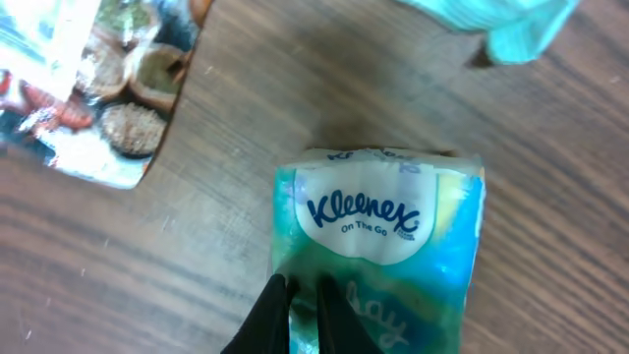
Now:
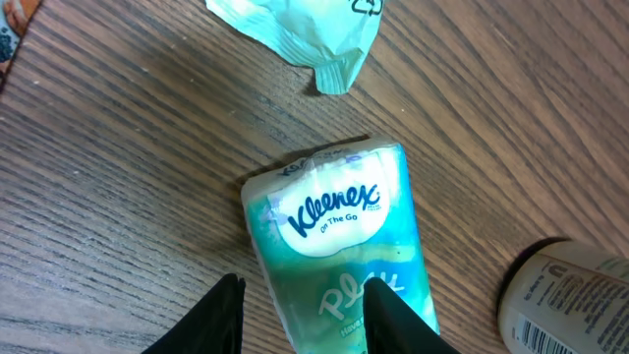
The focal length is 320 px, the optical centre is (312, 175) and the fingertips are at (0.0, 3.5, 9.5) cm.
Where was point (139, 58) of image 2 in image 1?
[292, 38]
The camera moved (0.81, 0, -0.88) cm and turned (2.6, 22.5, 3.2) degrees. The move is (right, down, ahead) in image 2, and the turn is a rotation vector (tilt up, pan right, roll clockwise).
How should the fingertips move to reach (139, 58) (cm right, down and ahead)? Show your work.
Match in image 1: (292, 38)
Lens distortion: small
Corrected for the turn = (292, 38) rotated by (-2.6, -22.5, -3.2) degrees = (149, 46)
Shift in y = 46 - 58 = -12 px
Pixels from centre = 46 - 175 = -129 px
Depth = (focal length * move down - pixels from centre * move ahead) / shift = (320 * 0 - (-129) * (-0.88)) / (-12) = (0 - 113.52) / (-12) = -113.52 / (-12) = 9.5 cm
Right of the camera = (x - centre x) * depth / focal length = (139 - 312) * 9.5 / 320 = -5.1 cm
Down from the camera = (y - centre y) * depth / focal length = (58 - 175) * 9.5 / 320 = -3.5 cm
Offset = (right, down, depth) - fingertips = (-5.1, -3.5, 9.5) - (0.0, 3.5, 9.5) = (-5.1, -7.0, 0.0) cm
Would closing now pinch that exact spot? no
